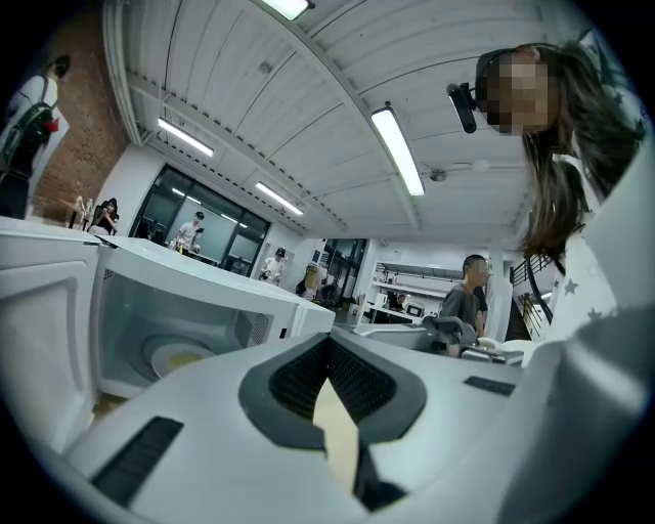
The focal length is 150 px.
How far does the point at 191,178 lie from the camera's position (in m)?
2.945

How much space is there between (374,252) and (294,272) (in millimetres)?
2574

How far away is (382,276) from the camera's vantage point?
2972 mm

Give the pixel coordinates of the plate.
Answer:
(179, 356)

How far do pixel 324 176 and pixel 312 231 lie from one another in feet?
7.743

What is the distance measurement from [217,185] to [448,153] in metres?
4.838

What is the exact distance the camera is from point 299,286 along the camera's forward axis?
195.72 inches

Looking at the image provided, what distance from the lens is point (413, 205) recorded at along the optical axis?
8.462 feet

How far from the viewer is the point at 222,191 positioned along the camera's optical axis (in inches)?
137.91

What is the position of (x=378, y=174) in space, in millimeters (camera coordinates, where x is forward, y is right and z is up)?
(2249, 805, 1383)

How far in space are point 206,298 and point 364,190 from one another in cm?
300.7

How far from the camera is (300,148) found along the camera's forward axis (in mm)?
2157

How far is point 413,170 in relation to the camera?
1.566m

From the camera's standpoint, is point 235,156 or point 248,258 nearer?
point 235,156

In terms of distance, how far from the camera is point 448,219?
2.542m

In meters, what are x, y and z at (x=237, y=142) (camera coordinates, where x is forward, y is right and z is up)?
(2.070, -1.555, 2.030)

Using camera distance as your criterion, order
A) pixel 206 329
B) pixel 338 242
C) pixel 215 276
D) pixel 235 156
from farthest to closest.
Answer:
pixel 338 242
pixel 235 156
pixel 206 329
pixel 215 276

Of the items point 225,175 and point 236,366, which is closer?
point 236,366
